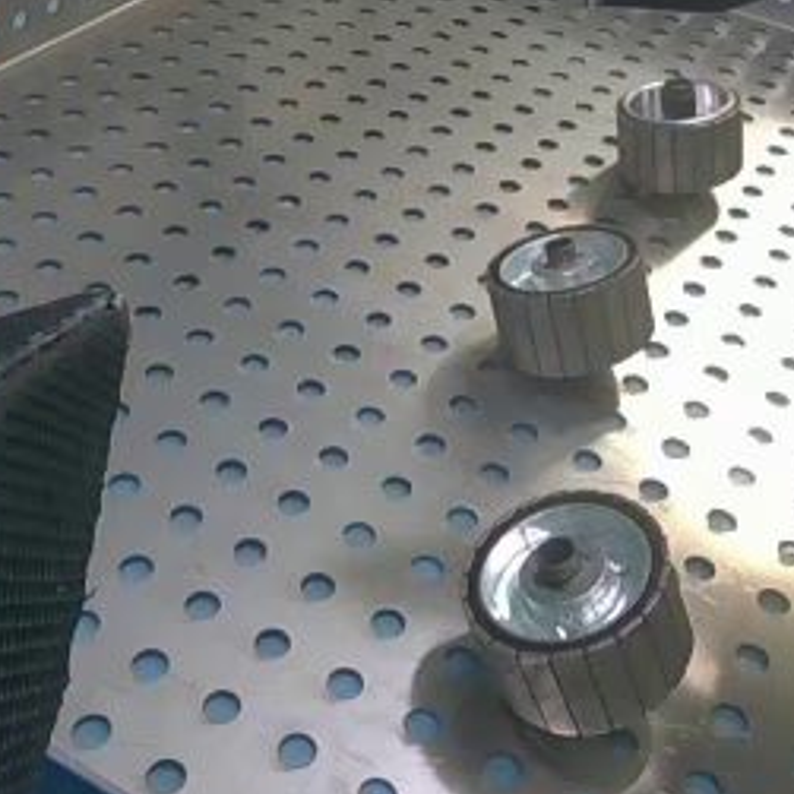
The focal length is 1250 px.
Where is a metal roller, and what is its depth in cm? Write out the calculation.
Position in the image: (577, 605)
Endpoints: (540, 501), (616, 729)
Size in the image = √((616 − 540)² + (729 − 501)²) = 240 px
Physical size ≈ 3.8 cm
Distance from the camera = focal length × physical size ÷ size in the image = 1250 × 3.8 ÷ 240 = 19.8 cm
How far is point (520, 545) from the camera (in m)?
0.210
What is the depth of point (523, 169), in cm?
35.7
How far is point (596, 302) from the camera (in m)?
0.263
